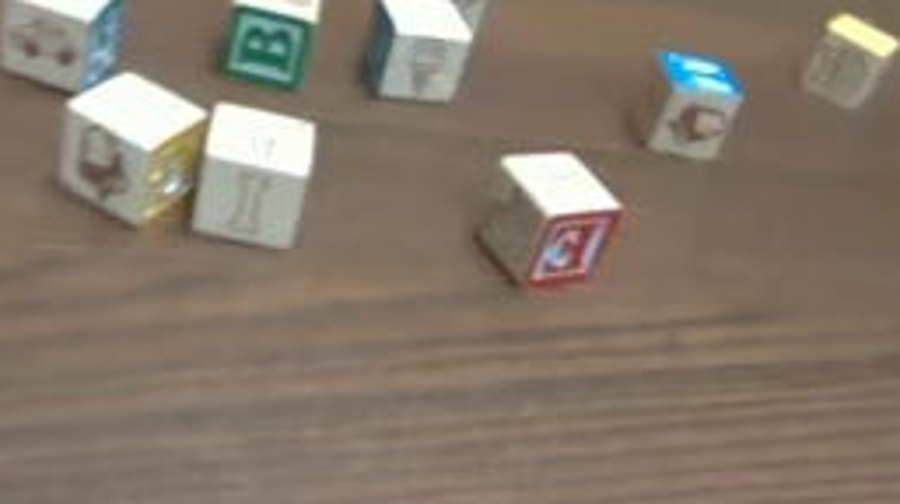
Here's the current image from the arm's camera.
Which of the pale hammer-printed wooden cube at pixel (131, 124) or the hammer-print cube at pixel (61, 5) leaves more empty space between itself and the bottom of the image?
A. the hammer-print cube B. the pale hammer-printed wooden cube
A
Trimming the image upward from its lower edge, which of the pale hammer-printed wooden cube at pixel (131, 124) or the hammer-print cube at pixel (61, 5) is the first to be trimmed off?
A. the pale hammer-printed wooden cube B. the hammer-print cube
A
